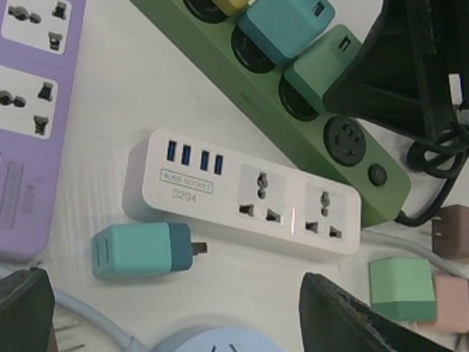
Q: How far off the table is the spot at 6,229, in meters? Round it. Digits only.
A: 0.03
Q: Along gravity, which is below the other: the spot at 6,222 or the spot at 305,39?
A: spot at 6,222
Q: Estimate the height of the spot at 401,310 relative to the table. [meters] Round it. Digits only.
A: 0.02
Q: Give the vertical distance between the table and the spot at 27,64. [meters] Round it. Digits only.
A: 0.03
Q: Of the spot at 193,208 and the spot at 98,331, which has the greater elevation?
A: spot at 193,208
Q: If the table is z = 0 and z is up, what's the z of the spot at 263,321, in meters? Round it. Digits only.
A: 0.00
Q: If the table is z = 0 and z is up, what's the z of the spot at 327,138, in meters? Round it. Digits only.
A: 0.03
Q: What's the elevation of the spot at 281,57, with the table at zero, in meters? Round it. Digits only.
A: 0.04
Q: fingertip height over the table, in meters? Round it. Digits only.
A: 0.17
